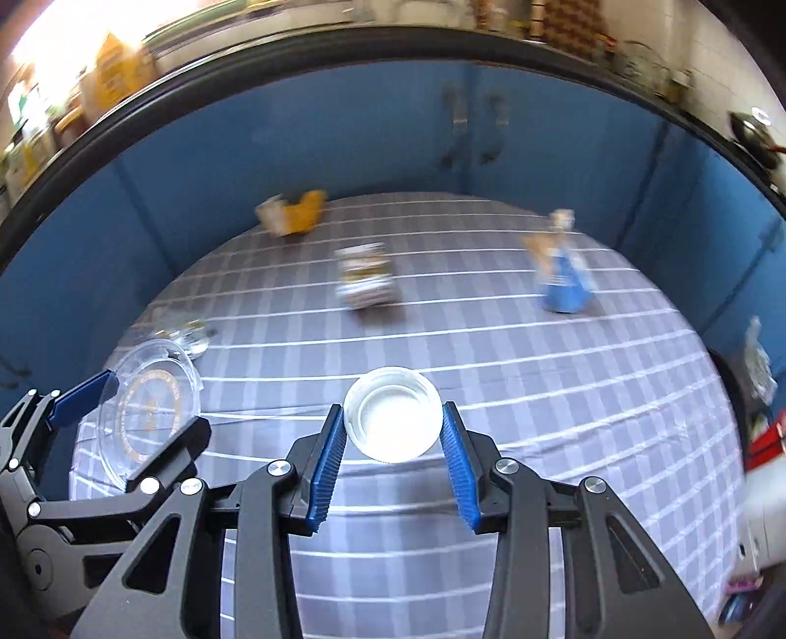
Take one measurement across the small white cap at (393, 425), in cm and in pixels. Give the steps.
Physical span ≈ 4.1 cm
Opposite edges: (393, 366), (393, 463)
Apparent span = 463 - 366 = 97 px
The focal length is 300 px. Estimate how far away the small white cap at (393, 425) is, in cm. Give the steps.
Distance from the camera = focal length · physical span / apparent span = 300 · 4.1 / 97 = 12.7 cm
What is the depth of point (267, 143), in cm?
22.0
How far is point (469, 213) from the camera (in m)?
0.265
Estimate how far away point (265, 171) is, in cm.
24.1
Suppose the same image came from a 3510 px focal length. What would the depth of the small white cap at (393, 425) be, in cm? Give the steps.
Distance from the camera = focal length · physical span / apparent span = 3510 · 4.1 / 97 = 148.4 cm
